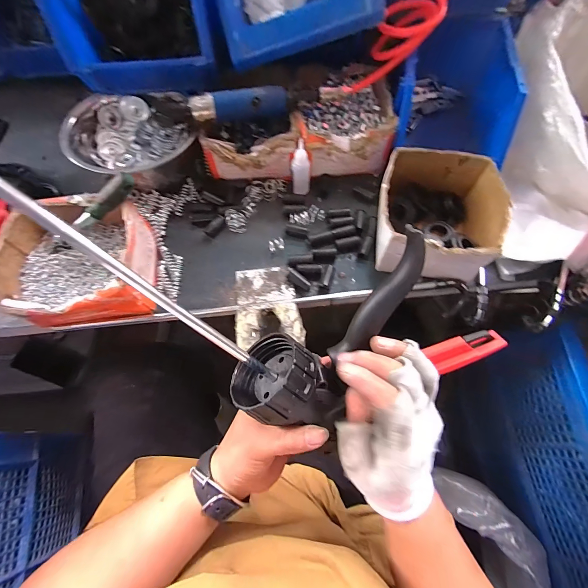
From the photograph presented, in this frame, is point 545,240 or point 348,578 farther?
point 545,240

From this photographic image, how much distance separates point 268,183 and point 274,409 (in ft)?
1.142

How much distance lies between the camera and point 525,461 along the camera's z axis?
546mm

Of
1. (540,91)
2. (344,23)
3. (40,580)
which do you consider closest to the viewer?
(40,580)

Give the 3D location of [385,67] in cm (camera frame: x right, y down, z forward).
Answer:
(12.5, -31.4, 43.8)

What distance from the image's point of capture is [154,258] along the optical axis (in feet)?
1.333

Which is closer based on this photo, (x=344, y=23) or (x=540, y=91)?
(x=344, y=23)

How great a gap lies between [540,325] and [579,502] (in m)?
0.298

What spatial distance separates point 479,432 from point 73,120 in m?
0.922

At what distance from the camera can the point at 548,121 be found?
40.5 centimetres

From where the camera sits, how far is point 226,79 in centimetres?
42.9

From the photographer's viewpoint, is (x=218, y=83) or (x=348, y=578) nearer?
(x=348, y=578)

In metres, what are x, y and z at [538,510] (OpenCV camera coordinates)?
(0.417, 0.370, 0.521)

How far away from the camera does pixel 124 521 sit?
0.271m

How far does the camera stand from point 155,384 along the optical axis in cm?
42.7

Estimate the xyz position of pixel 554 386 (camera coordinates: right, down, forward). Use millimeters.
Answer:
(411, 147, 488)

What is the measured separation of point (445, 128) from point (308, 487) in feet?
1.987

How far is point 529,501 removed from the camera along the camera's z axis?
53.8 cm

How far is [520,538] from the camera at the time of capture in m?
0.503

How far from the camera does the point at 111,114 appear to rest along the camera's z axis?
18.71 inches

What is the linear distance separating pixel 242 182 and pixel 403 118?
239 mm

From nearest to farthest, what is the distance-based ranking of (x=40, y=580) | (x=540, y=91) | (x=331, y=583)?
(x=331, y=583)
(x=40, y=580)
(x=540, y=91)

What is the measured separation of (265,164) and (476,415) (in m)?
0.672
